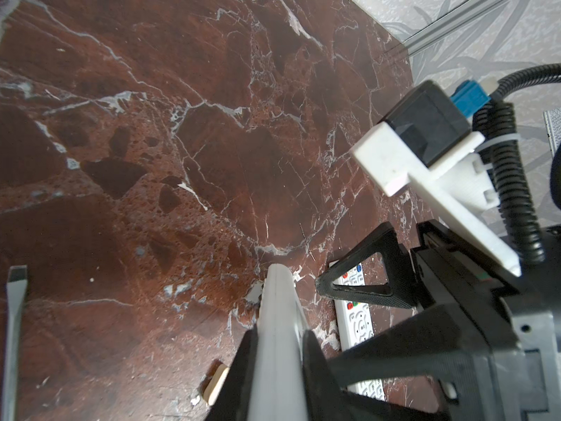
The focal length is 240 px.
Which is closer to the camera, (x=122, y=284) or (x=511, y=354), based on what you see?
(x=511, y=354)

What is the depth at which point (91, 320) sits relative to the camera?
0.131 m

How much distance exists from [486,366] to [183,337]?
0.160m

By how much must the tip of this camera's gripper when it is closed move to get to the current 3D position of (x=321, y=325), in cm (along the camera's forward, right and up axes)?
(15.9, 4.5, -6.4)

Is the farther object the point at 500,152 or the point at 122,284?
the point at 122,284

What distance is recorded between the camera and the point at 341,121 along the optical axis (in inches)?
13.08

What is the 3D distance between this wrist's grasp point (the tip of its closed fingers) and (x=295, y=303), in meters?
0.039

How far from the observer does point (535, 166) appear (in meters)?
0.505

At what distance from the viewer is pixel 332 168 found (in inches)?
11.93

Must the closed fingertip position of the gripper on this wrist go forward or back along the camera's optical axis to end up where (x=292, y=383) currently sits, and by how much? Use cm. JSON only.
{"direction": "back", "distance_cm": 2.7}

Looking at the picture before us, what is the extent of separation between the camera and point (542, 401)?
91 millimetres

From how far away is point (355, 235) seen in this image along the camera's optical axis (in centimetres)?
32.0

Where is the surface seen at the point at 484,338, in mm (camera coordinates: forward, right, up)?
(81, 70, -41)

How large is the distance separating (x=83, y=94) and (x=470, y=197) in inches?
8.84

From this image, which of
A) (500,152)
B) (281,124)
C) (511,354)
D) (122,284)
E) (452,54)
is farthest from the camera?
(452,54)

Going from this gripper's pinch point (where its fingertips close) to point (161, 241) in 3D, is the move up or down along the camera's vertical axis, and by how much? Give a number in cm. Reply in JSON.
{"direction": "up", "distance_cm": 3.1}

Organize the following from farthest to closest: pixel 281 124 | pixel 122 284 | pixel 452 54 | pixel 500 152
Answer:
pixel 452 54
pixel 281 124
pixel 122 284
pixel 500 152

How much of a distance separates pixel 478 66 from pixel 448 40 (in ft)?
0.313

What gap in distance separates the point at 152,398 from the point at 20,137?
15.4 cm

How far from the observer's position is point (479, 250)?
0.120 m

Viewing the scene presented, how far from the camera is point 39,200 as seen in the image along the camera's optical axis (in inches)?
4.85

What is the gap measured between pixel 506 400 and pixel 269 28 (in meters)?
0.314

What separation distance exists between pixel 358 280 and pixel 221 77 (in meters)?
0.246

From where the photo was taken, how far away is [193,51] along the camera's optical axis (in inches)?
7.56

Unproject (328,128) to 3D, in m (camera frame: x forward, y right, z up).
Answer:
(0.308, 0.063, 0.100)

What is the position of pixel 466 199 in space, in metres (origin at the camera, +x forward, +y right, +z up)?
(0.123, 0.097, 0.006)

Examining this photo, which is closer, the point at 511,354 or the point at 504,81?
the point at 511,354
